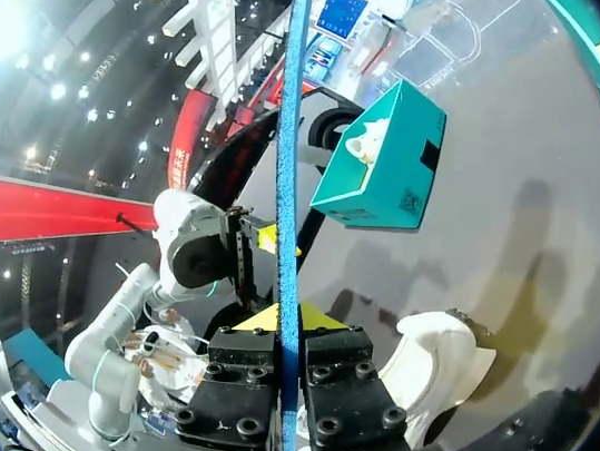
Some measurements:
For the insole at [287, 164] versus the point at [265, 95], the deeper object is the point at [265, 95].
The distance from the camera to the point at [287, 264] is 0.08 meters.
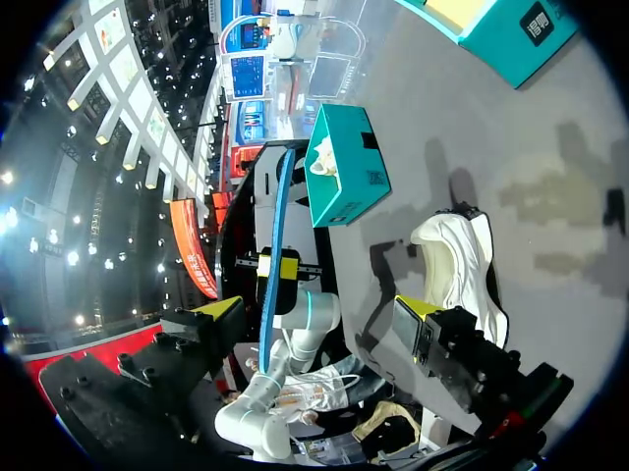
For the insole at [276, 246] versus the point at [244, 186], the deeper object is the point at [244, 186].
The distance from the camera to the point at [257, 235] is 2.66 meters.
